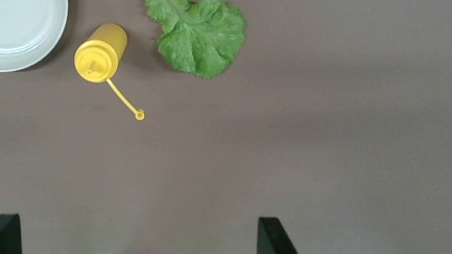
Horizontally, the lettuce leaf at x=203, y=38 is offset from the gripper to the right.
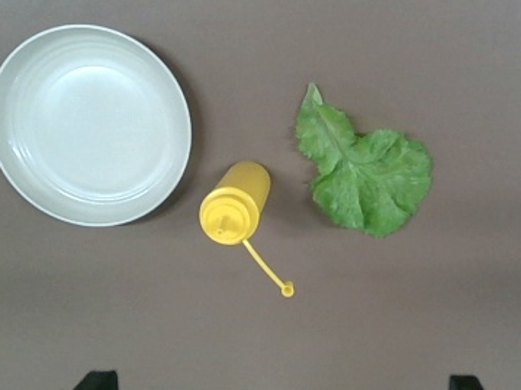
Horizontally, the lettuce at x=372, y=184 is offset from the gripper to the right.
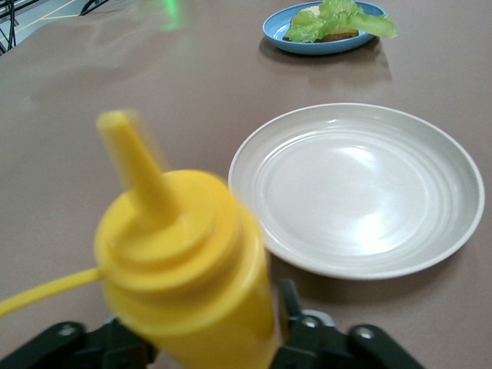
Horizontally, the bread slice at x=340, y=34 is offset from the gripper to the right.
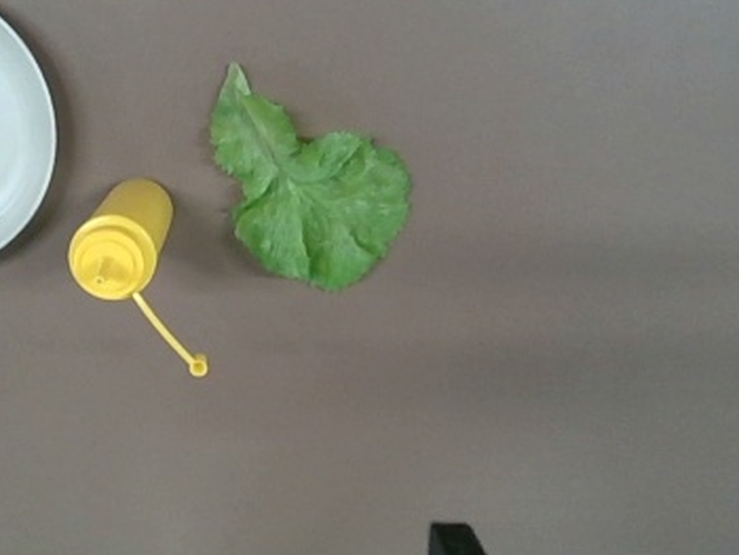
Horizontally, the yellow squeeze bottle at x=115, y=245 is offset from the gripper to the left.
